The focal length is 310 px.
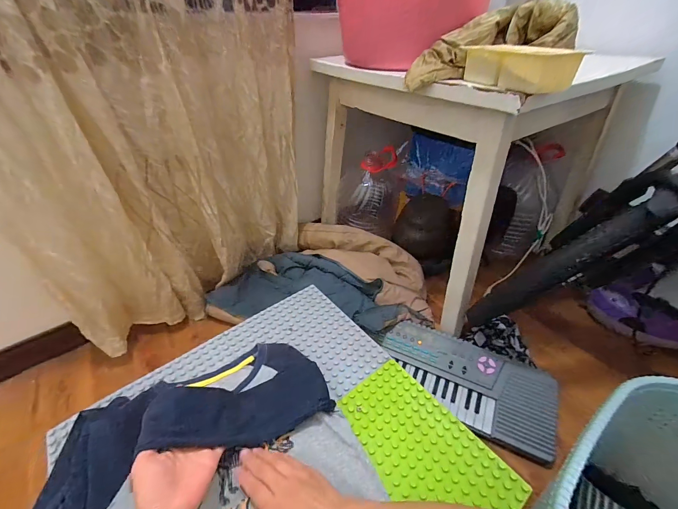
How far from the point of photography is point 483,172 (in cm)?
66.2

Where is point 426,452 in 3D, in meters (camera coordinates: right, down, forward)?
(0.125, 0.285, 0.439)

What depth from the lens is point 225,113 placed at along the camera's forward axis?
856 mm

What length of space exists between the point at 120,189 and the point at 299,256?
1.755 feet

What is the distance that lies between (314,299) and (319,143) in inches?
25.22

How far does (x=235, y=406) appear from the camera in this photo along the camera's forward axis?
0.468m

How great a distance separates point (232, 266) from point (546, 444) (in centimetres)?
96.8

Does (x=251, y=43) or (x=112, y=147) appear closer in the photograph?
(x=112, y=147)

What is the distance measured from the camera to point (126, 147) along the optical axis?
2.241 ft

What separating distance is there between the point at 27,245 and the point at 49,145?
0.221m

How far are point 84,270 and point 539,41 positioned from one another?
3.621 ft

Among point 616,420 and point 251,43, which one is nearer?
point 616,420

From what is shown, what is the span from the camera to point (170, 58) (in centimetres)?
63.5

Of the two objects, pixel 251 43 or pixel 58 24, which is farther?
pixel 251 43

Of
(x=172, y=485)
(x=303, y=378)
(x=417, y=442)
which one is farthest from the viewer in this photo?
(x=303, y=378)

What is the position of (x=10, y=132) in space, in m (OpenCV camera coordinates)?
(-0.596, -0.222, 0.555)

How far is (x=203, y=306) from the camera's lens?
1.006 m

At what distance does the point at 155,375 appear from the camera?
539 mm

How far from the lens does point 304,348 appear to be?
22.78 inches

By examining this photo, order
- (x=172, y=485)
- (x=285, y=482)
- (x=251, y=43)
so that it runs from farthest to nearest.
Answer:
1. (x=251, y=43)
2. (x=285, y=482)
3. (x=172, y=485)

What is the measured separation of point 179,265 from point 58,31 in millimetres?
564

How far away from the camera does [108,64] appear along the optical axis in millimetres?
616

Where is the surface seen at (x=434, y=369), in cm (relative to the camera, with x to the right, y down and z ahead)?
(25.7, 30.8, 82.3)
